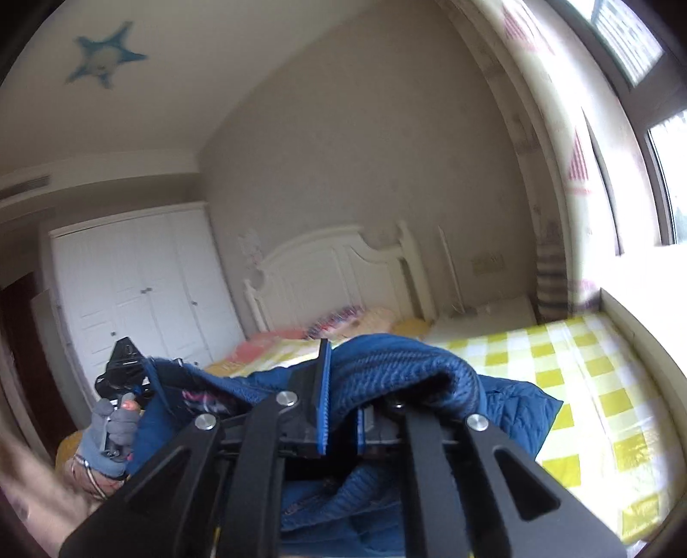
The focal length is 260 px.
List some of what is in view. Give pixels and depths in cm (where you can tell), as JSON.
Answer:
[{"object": "white headboard", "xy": [340, 274], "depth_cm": 169.4}, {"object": "bed", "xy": [571, 386]}, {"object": "blue jacket", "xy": [506, 403]}]

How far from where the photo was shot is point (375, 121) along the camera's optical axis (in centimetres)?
134.7

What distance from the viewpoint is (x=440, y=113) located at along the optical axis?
113.1cm

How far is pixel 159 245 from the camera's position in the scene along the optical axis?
6.612 feet

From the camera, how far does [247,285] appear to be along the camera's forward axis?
2.291 m

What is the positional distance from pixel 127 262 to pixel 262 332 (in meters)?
1.422

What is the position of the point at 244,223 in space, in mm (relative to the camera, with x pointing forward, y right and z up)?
(2179, -872, 532)

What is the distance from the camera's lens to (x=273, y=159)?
1.829 m

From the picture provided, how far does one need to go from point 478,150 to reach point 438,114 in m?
0.292

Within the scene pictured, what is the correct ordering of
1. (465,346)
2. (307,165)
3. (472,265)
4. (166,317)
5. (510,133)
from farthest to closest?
(166,317), (307,165), (472,265), (510,133), (465,346)

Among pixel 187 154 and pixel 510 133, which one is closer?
pixel 510 133

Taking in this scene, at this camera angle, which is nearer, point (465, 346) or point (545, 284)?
point (465, 346)

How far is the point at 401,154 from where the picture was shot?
1.323m

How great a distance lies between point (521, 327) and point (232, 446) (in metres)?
1.082

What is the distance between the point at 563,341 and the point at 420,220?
1.054 meters

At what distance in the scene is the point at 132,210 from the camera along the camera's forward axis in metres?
1.991

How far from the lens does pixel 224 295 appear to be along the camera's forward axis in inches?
97.79

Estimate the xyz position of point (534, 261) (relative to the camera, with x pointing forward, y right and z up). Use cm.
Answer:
(108.1, 96.2, 11.5)
